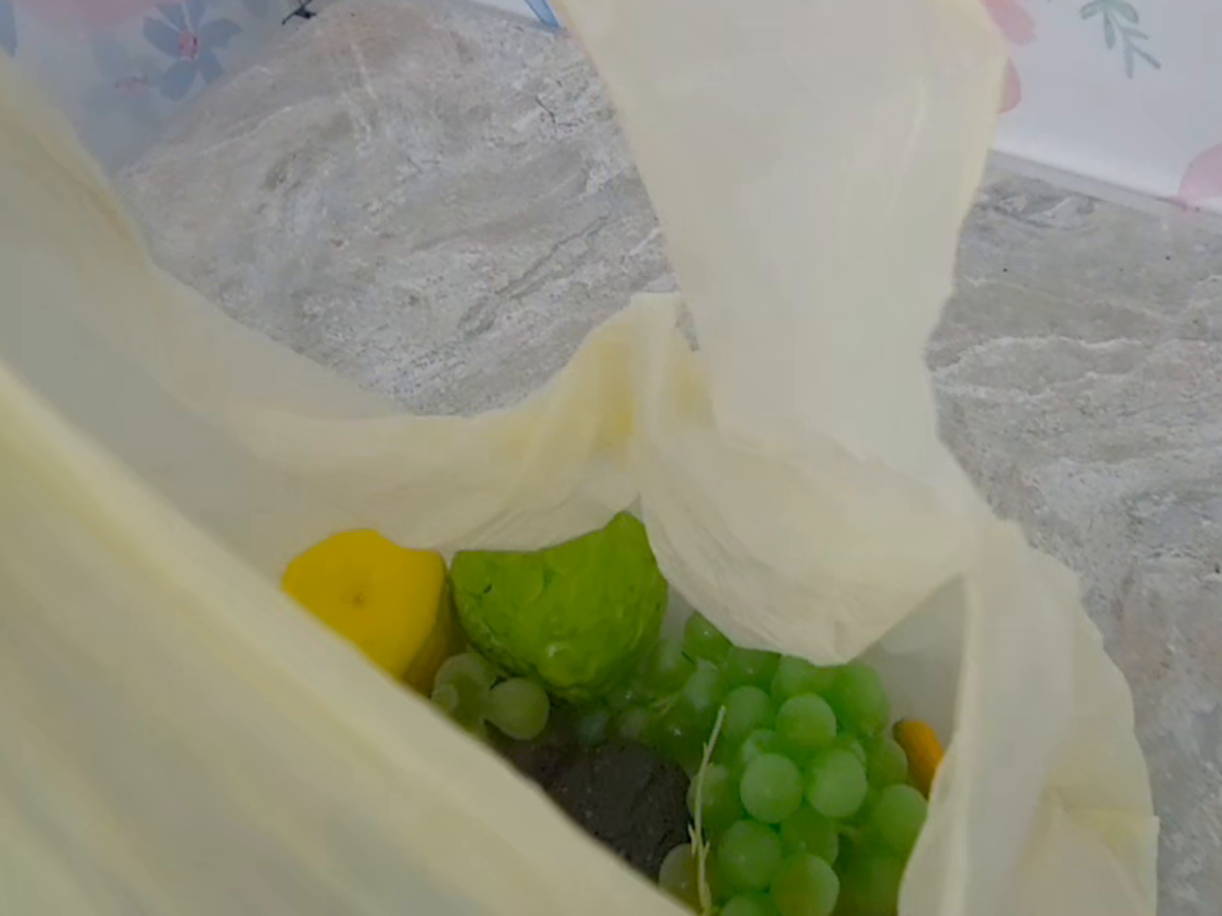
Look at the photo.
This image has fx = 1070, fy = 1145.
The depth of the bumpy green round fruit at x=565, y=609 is 34.6 centimetres.
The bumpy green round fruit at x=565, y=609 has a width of 6.5 centimetres.
